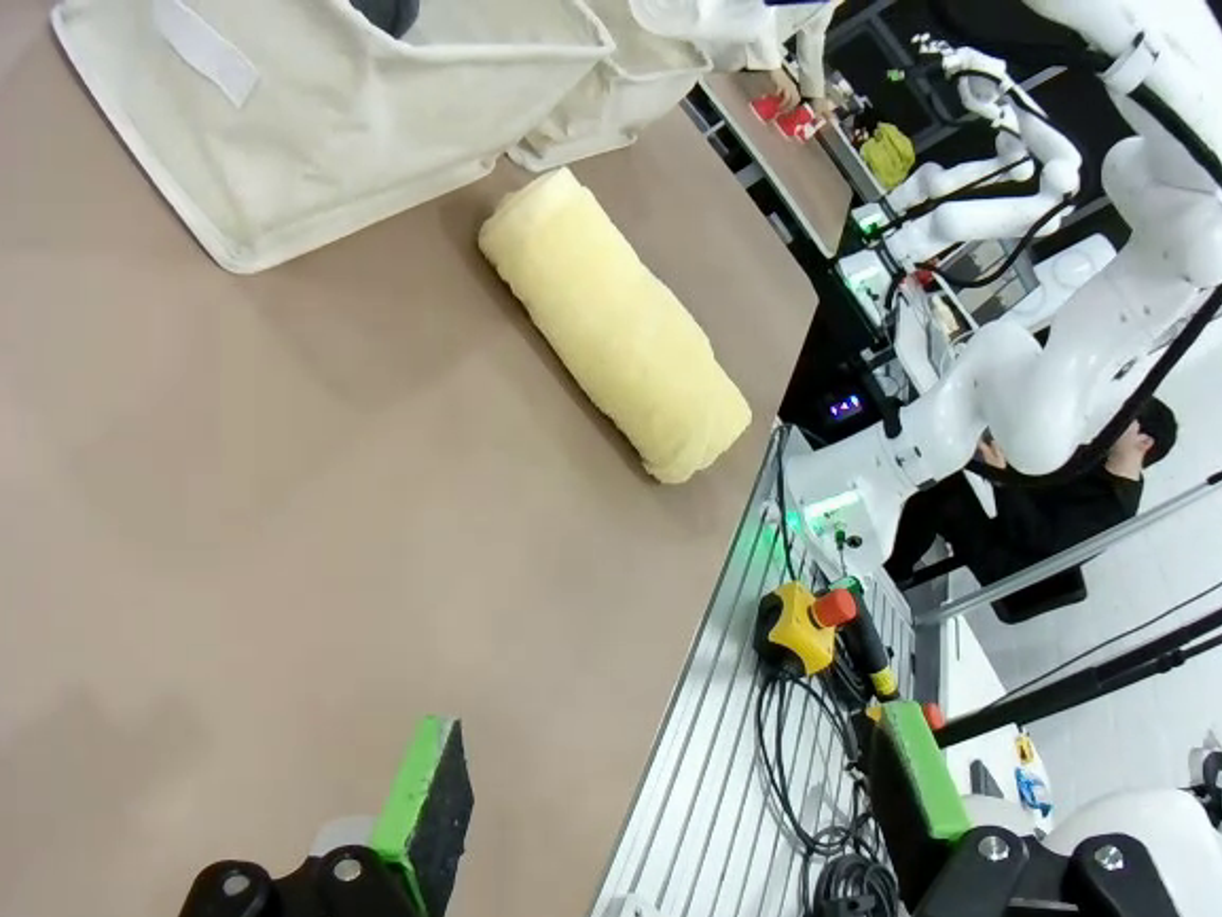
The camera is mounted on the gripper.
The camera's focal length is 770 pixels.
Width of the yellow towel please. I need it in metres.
Width-wise, the yellow towel comes in at 0.081 m.
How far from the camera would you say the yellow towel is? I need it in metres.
The camera depth at the yellow towel is 0.457 m.
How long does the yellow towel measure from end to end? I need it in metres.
At full length, the yellow towel measures close to 0.211 m.
